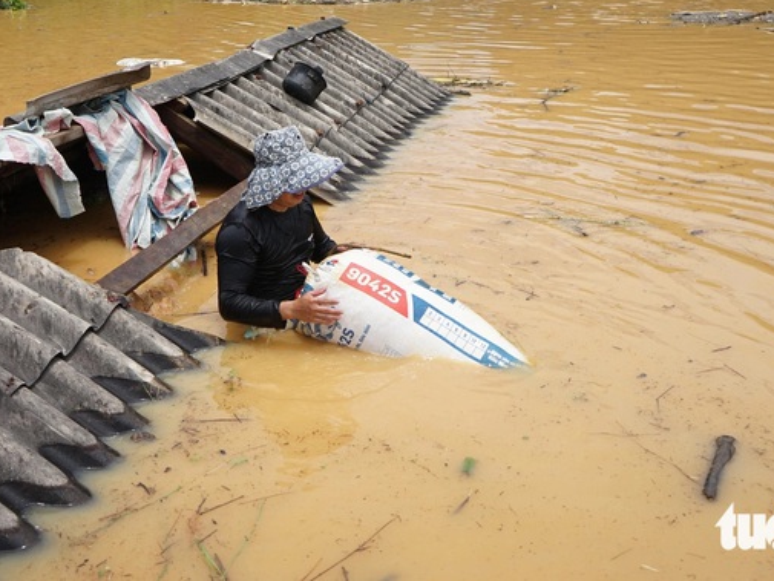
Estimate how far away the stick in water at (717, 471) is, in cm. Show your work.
Opposite edges: (728, 434), (710, 500)
Real size ≈ 26.5 cm
Size in the image = sqrt((728 - 710)^2 + (500 - 434)^2) = 68 px
Focal length ≈ 840 px
Distance from the camera = focal length * real size / size in the image = 840 * 26.5 / 68 = 327.4 cm
